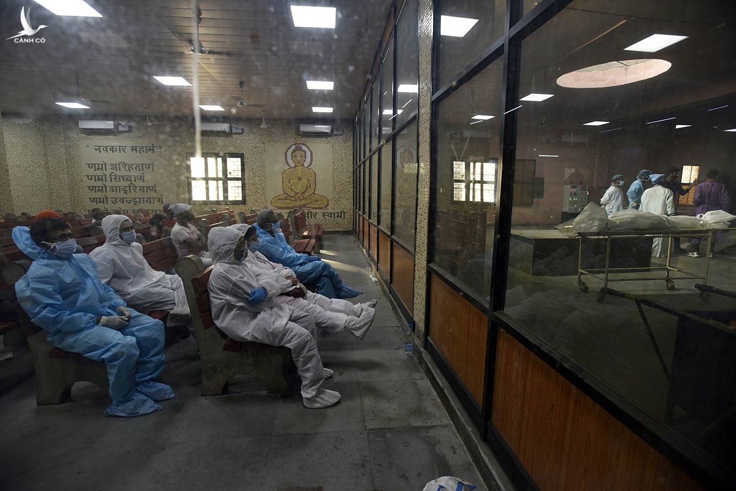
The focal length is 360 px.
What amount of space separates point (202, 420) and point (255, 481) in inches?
31.0

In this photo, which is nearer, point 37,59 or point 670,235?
point 670,235

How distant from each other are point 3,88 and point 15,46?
4.12m

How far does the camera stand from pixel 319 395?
9.17ft

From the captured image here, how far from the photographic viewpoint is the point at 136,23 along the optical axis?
18.0 ft

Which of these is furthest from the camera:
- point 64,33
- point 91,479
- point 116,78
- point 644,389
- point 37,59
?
point 116,78

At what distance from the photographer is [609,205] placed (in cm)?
189

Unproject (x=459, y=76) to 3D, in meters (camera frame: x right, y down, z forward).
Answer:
(0.65, -1.19, 2.55)

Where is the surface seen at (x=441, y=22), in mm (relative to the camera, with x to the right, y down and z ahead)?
(631, -1923, 3117)

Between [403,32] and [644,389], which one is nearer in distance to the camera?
[644,389]

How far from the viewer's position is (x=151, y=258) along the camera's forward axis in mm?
4312

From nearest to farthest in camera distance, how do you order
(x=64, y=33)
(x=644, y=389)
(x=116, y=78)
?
1. (x=644, y=389)
2. (x=64, y=33)
3. (x=116, y=78)

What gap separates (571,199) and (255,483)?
8.25 feet

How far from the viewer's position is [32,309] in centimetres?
247

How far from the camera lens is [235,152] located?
13.1 metres

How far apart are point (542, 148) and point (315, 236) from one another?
690cm

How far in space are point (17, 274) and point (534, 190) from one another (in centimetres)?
395

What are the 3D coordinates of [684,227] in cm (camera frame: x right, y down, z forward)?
(131, -7, 150)

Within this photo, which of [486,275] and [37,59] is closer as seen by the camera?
[486,275]

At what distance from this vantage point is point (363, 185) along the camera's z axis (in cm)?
956

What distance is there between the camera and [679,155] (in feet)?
4.50

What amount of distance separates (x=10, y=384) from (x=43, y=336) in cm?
87

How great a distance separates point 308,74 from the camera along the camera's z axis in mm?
7828
